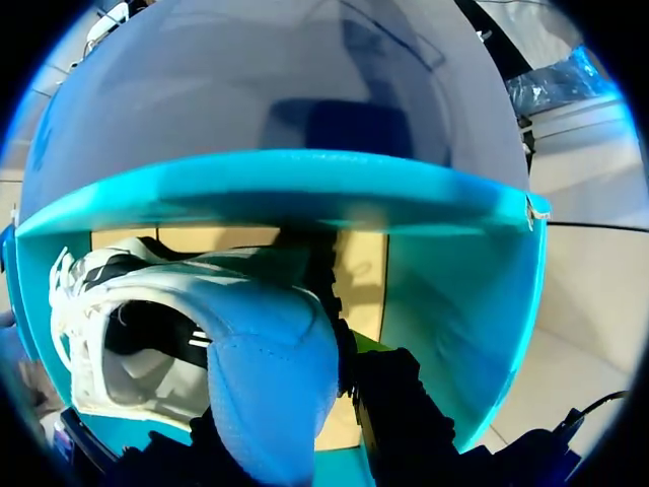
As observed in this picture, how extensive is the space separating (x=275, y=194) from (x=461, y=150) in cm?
22.6

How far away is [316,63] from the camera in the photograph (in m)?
0.160

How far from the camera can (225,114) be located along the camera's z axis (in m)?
0.160

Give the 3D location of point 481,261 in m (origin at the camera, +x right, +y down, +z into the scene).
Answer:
(0.061, 0.005, 0.066)

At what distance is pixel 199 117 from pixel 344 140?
0.482ft

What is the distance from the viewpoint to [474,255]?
0.071m

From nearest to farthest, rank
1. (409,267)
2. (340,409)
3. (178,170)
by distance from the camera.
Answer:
(178,170) < (409,267) < (340,409)

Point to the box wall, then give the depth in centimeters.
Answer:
(284, 188), 3.8 centimeters

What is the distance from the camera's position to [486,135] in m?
0.176

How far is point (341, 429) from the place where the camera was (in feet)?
0.624

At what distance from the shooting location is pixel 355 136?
170 millimetres

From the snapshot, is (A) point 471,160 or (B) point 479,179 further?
(A) point 471,160

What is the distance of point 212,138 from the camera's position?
0.530 ft

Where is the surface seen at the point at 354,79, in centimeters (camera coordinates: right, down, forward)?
(3.1, -16.8, 16.4)

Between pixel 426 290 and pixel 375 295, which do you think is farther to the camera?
pixel 375 295

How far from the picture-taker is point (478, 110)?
17.3cm

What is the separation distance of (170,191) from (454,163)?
23.0cm

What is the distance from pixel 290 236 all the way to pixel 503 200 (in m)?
0.150
